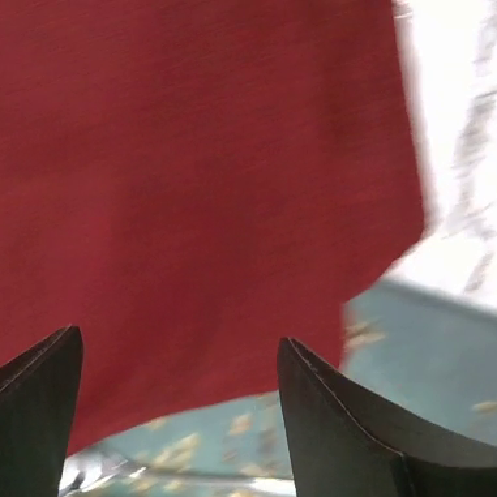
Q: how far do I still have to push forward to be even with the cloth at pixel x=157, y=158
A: about 0.096 meters
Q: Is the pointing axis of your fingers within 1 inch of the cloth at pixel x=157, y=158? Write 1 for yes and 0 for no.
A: 1
